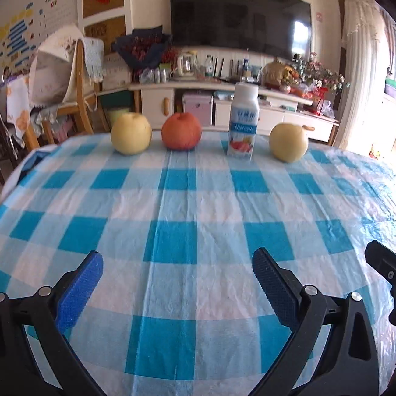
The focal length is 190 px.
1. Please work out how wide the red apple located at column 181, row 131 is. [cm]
approximately 7.4 centimeters
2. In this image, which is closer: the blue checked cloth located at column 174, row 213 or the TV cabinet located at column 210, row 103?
the blue checked cloth
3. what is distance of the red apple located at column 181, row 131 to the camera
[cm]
approximately 30.9 centimeters
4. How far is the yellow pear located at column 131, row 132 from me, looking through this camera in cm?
approximately 30.0 centimeters
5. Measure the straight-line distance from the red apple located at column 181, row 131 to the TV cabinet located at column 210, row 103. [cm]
approximately 105.8 centimeters
